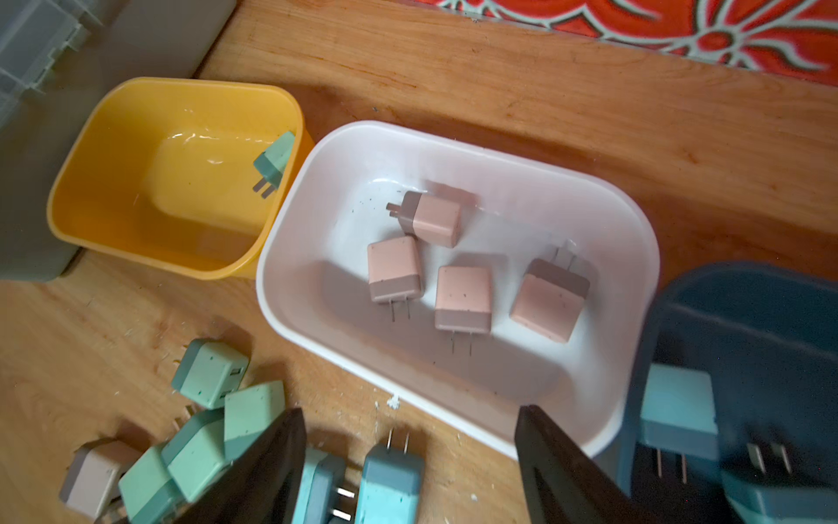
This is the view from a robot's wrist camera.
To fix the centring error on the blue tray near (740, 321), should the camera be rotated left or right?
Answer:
Right.
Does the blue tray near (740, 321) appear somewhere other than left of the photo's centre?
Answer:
Yes.
